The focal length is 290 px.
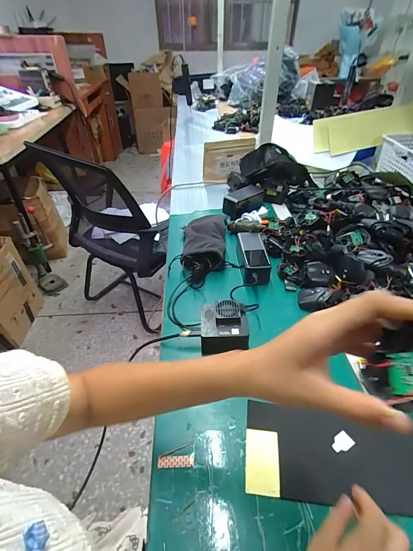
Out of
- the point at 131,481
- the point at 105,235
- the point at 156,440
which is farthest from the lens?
the point at 105,235

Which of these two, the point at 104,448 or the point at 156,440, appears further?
the point at 104,448

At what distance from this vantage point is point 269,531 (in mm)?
312

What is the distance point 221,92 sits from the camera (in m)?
2.020

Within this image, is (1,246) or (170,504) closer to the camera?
(170,504)

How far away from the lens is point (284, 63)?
1.706 m

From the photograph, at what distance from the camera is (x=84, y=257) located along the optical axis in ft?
5.873

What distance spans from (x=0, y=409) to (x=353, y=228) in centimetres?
62.2

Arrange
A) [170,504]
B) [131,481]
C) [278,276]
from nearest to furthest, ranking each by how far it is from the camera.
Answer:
[170,504]
[278,276]
[131,481]

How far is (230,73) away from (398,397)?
2309mm

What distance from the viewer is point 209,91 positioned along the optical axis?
2.084 metres

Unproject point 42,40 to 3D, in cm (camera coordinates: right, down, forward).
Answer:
(-94.6, -135.1, 167.6)

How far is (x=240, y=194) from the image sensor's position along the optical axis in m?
0.798

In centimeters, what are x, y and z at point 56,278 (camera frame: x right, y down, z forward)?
(-81.9, 1.6, 159.0)

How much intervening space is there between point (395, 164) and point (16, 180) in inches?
74.78

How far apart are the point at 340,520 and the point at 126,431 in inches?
37.69

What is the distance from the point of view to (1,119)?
1.596 m

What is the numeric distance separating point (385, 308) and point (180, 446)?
316mm

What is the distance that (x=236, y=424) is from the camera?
394 mm

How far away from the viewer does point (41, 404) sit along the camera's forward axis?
241 millimetres

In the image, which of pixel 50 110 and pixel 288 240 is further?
pixel 50 110

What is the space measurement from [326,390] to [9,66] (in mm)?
2579

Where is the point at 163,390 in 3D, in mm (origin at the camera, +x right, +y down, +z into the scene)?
(-41, 109, 276)
